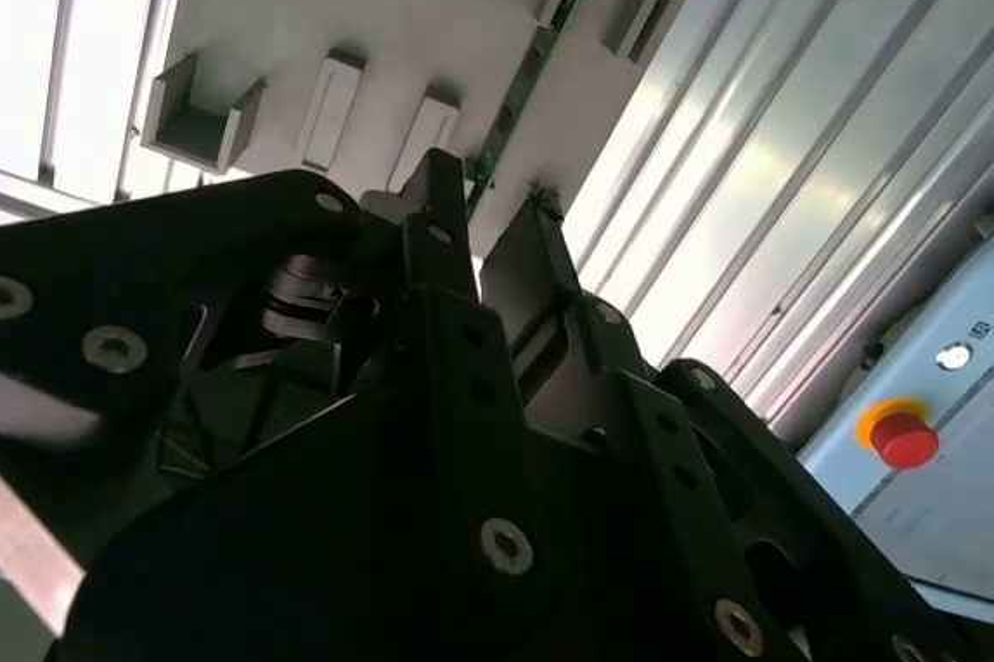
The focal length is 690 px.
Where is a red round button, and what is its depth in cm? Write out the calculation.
Pixel: (903, 441)
Opposite edges: (886, 414), (921, 463)
Size in pixels = sqrt((921 - 886)^2 + (463 - 414)^2) = 60 px
Real size: about 3.0 cm
Depth = focal length * real size / size in pixels = 690 * 3.0 / 60 = 34.5 cm
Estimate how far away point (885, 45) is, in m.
0.310
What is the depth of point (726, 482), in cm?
10.3
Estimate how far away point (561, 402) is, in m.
0.110
